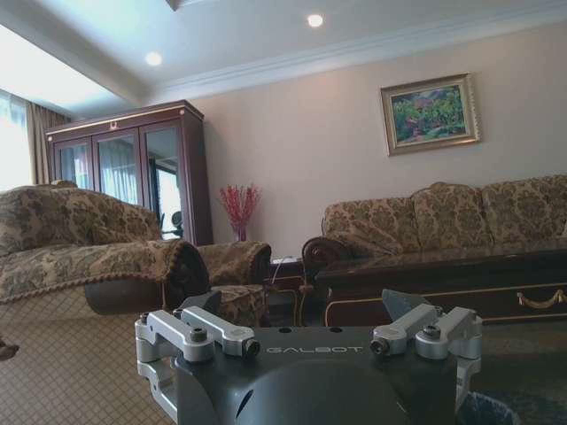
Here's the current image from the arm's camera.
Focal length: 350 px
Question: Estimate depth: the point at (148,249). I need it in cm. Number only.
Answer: 97.7

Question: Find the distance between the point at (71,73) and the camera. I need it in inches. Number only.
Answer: 112.1

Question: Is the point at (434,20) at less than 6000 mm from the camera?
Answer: yep

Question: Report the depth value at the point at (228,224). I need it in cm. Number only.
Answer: 338.0

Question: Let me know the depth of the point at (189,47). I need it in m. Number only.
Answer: 3.066

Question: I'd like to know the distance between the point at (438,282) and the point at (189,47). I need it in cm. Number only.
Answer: 293.3

